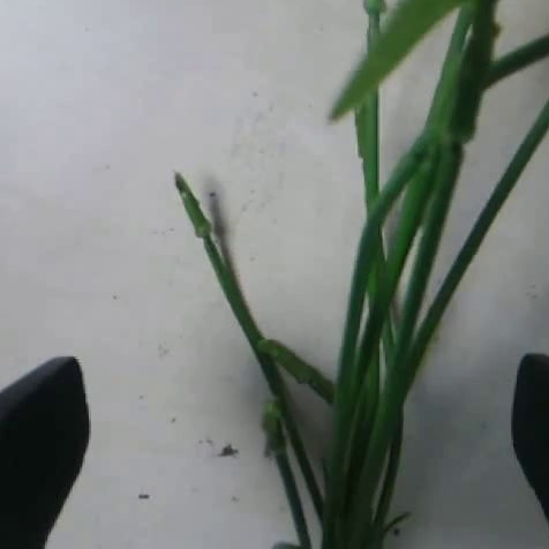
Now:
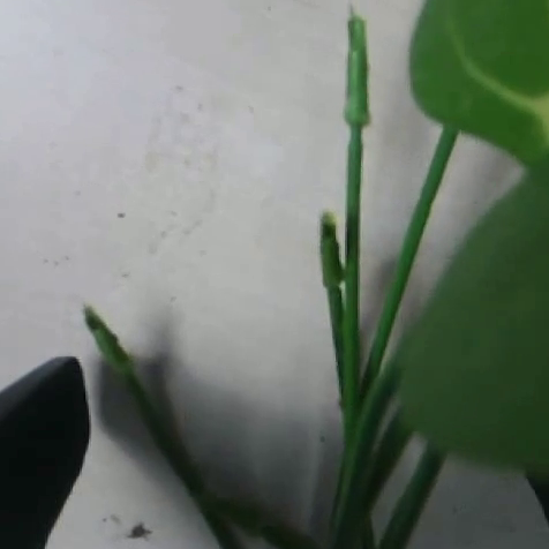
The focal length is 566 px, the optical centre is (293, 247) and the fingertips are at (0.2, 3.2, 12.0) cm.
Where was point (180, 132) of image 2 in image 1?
[256, 127]
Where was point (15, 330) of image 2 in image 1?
[132, 288]
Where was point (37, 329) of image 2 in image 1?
[149, 286]
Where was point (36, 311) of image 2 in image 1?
[148, 272]
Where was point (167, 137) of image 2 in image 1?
[247, 132]
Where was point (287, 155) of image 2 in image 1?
[338, 139]
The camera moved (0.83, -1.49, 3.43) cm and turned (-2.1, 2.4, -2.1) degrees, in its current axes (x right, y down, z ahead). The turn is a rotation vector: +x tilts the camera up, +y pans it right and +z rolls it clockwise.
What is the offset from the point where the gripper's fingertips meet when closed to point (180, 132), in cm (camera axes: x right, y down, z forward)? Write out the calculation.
Same point in image 1: (256, 127)
Lens distortion: small
With the camera's turn undone = (256, 127) rotated by (2.1, -2.4, 2.1) degrees = (237, 103)
Shift in x = 237 - 180 = 57 px
Pixels from centre = 237 - 293 = -56 px
Depth = (focal length * move right - pixels from centre * move ahead) / shift = (566 * 0.83 - (-56) * 3.43) / 57 = (469.78 - (-192.08)) / 57 = 661.86 / 57 = 11.6 cm
Right of the camera = (x - centre x) * depth / focal length = (180 - 293) * 11.6 / 566 = -2.3 cm
Down from the camera = (y - centre y) * depth / focal length = (132 - 247) * 11.6 / 566 = -2.4 cm
Offset = (right, down, depth) - fingertips = (-2.3, -2.4, 11.6) - (0.2, 3.2, 12.0) = (-2.5, -5.6, -0.4) cm
Between the fingers? no
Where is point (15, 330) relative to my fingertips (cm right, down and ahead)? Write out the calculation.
Same point in image 1: (132, 288)
Lens distortion: small
With the camera's turn undone = (132, 288) rotated by (2.1, -2.4, 2.1) degrees = (105, 261)
Shift in x = 105 - 15 = 90 px
Pixels from centre = 105 - 293 = -188 px
Depth = (focal length * move right - pixels from centre * move ahead) / shift = (566 * 0.83 - (-188) * 3.43) / 90 = (469.78 - (-644.84)) / 90 = 1114.62 / 90 = 12.4 cm
Right of the camera = (x - centre x) * depth / focal length = (15 - 293) * 12.4 / 566 = -6.1 cm
Down from the camera = (y - centre y) * depth / focal length = (330 - 247) * 12.4 / 566 = 1.8 cm
Offset = (right, down, depth) - fingertips = (-6.1, 1.8, 12.4) - (0.2, 3.2, 12.0) = (-6.3, -1.4, 0.4) cm
Between the fingers? no
